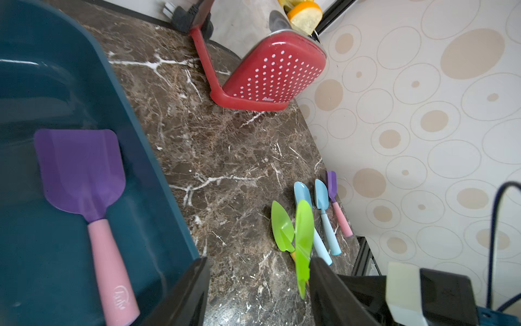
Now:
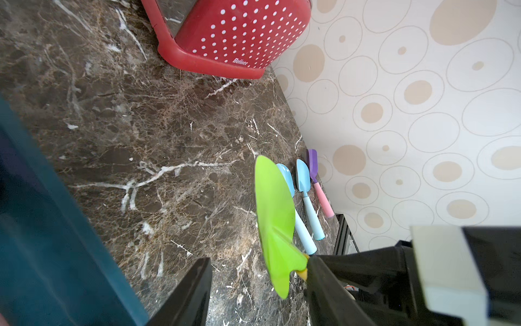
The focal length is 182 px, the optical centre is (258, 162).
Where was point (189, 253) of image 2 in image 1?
[224, 244]
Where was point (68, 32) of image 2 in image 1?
[159, 88]
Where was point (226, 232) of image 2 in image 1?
[252, 233]
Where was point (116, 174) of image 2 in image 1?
[181, 180]
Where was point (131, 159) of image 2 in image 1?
[190, 170]
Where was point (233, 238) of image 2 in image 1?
[257, 238]
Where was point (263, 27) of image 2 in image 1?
[286, 75]
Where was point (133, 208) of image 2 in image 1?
[190, 204]
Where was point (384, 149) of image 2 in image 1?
[404, 174]
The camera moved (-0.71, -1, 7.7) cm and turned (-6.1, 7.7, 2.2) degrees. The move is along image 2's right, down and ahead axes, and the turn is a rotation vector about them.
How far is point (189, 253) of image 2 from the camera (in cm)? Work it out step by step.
In image 1: (224, 244)
Lens distortion: small, but non-square pixels can throw off triangulation
Depth by eye ≈ 23.1 cm
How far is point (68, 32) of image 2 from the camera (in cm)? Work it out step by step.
In image 1: (159, 88)
Lens distortion: small, but non-square pixels can throw off triangulation
Depth by eye ≈ 20.3 cm
